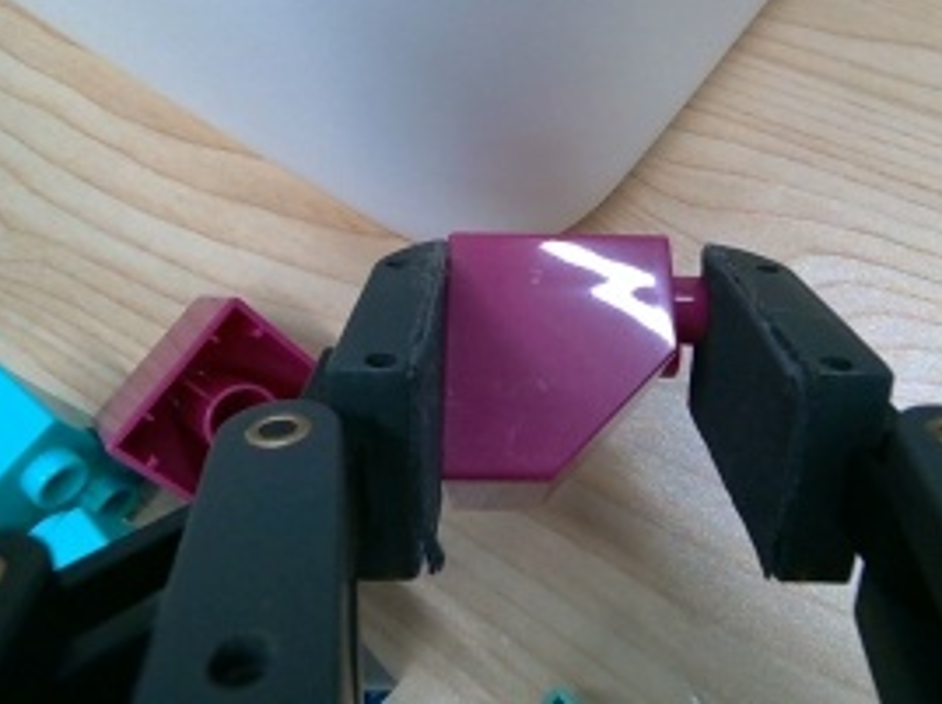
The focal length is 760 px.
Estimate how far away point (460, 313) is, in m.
0.099
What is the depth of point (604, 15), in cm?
10.7
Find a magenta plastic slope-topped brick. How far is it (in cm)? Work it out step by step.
Location: (558, 299)
Edges: (560, 239), (560, 481)
Apparent size = 481 − 239 = 242 px
Real size ≈ 3.2 cm
Distance from the camera = focal length × real size ÷ apparent size = 760 × 3.2 ÷ 242 = 10.0 cm
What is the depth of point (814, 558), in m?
0.078
